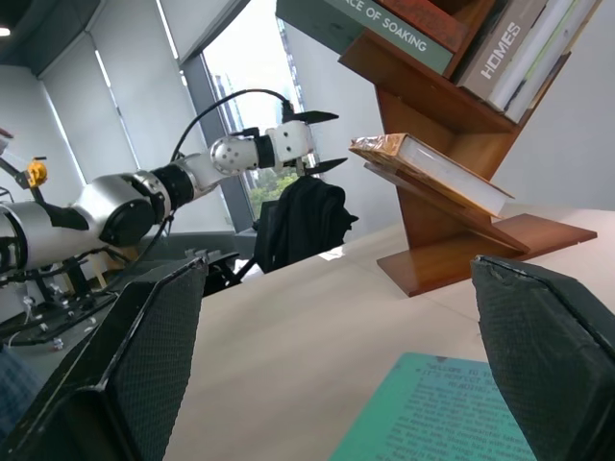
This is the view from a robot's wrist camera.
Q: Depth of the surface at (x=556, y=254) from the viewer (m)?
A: 0.485 m
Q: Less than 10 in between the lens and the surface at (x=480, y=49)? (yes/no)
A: No
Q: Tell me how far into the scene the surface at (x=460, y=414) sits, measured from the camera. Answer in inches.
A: 10.3 in
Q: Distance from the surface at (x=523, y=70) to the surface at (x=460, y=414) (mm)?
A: 399 mm
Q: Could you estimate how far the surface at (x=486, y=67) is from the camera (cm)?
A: 43.8 cm
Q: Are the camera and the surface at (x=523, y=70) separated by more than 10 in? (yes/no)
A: Yes
